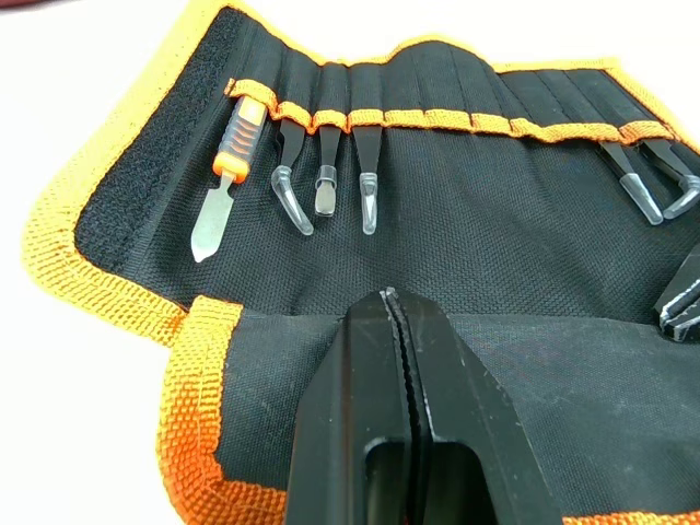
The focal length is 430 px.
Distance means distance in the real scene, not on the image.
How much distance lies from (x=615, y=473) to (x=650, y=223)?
0.275 feet

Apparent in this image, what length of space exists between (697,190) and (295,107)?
0.443 ft

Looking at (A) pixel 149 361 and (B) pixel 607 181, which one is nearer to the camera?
(A) pixel 149 361

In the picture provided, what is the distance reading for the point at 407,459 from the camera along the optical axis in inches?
2.22

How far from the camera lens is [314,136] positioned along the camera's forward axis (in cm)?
14.9

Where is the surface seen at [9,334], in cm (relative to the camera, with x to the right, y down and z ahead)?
(-7.5, 1.6, 9.3)

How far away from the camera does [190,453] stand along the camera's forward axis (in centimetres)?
7.4

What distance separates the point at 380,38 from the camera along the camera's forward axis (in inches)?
8.50

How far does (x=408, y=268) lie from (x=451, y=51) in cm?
12.4

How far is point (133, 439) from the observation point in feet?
0.272

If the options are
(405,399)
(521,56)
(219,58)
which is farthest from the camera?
(521,56)

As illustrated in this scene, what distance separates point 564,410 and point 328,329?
5.2 cm

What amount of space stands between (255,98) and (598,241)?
119mm

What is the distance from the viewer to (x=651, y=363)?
0.098 m

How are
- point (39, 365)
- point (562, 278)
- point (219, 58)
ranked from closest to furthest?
1. point (39, 365)
2. point (562, 278)
3. point (219, 58)

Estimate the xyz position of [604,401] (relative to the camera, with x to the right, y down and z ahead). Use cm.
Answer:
(5.4, 3.0, 9.1)

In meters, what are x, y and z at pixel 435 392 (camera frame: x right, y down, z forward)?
(0.013, 0.019, 0.063)

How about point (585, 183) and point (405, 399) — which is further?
point (585, 183)

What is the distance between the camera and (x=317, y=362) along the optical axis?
0.286 ft

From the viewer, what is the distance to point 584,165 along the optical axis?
0.150 m

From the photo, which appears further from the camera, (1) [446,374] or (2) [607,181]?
(2) [607,181]

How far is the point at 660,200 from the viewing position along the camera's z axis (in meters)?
0.136

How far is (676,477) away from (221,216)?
119mm
